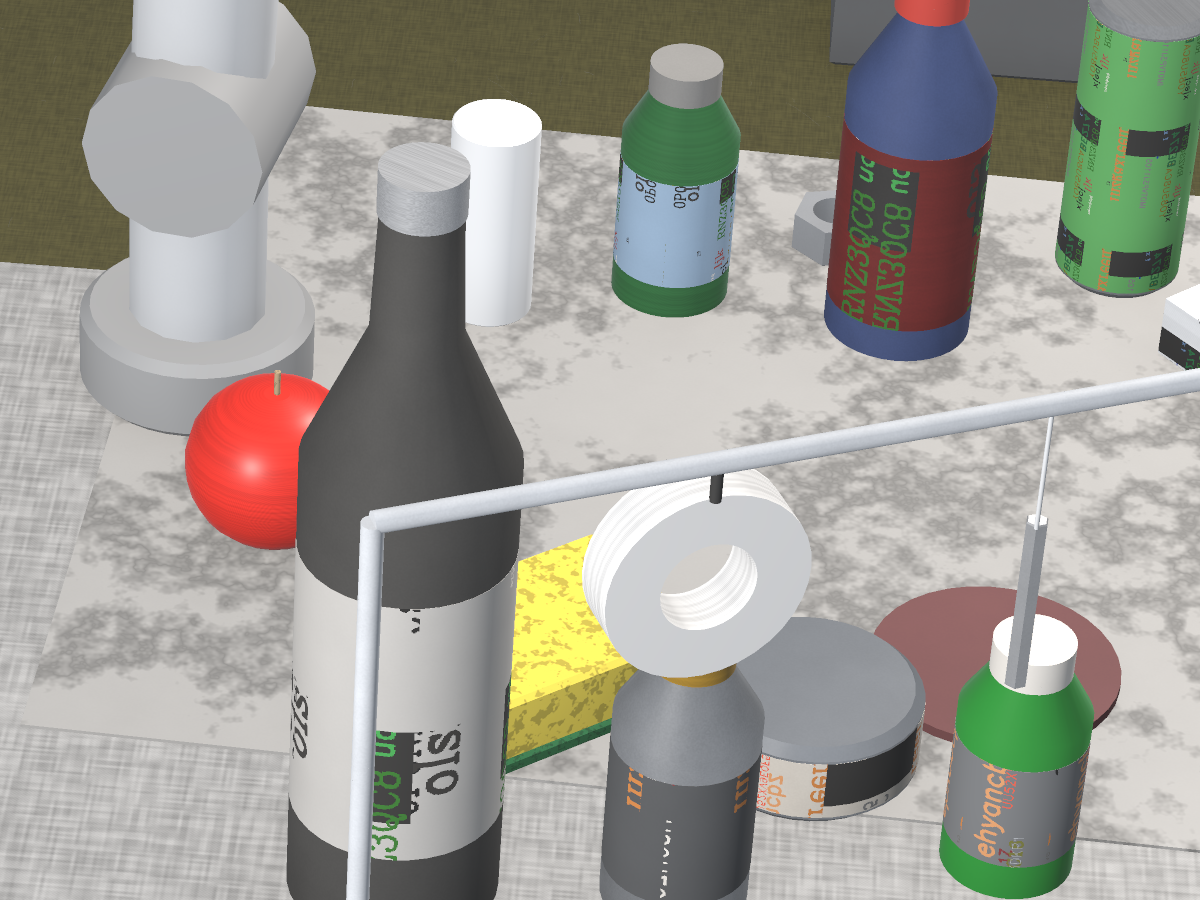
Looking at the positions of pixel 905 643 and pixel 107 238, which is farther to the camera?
pixel 107 238

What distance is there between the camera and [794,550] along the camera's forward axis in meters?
1.51

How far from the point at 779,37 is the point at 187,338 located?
1546 millimetres

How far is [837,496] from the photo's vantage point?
78.16 inches

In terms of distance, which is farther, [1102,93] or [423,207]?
[1102,93]

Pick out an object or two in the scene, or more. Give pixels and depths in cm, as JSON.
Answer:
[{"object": "bottle", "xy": [676, 188], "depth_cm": 204.4}]

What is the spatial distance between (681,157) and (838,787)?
0.34 metres

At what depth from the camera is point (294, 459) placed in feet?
6.21

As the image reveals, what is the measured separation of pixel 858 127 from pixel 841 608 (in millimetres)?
212

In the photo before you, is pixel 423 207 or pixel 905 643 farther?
pixel 905 643

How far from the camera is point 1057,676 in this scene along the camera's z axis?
174.6 cm

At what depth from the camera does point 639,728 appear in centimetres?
172.3

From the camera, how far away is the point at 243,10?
190.1 cm

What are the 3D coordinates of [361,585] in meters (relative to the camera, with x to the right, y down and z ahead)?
(-0.070, 0.040, 1.459)

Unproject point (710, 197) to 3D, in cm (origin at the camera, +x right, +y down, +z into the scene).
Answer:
(4.6, -10.4, 205.1)

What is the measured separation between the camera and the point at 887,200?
6.634 ft

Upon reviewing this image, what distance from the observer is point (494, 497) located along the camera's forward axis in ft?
4.78

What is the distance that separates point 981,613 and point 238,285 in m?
0.32
